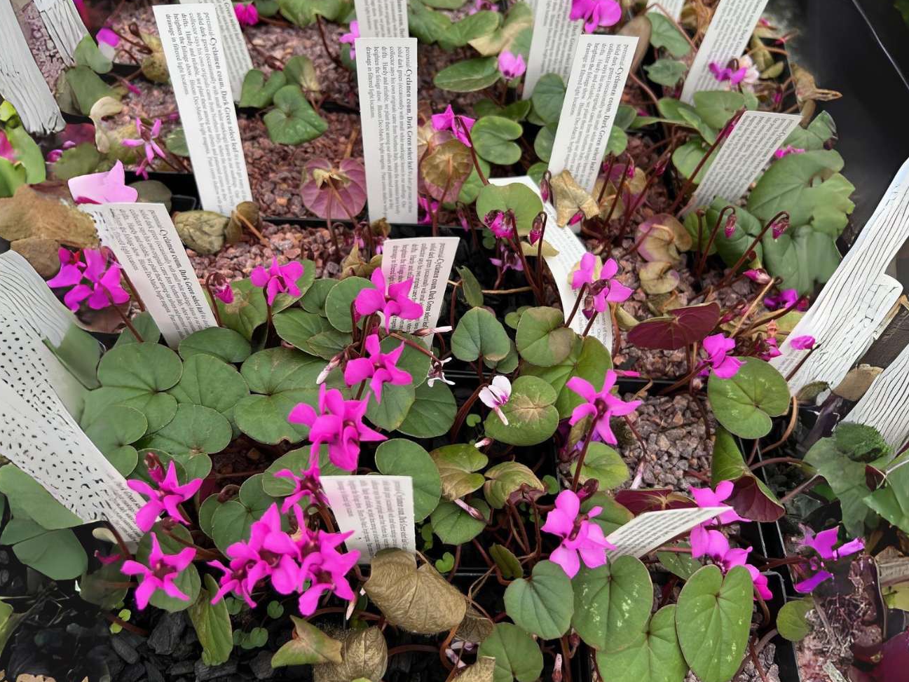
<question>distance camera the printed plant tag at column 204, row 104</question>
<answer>46 cm.</answer>
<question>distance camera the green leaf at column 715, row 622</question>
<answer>38 cm.</answer>
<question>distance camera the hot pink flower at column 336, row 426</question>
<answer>35 cm.</answer>
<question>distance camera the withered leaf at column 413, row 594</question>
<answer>37 cm.</answer>
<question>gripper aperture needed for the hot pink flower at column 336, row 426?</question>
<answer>3 cm.</answer>
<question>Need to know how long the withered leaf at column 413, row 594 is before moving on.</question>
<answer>4 cm.</answer>
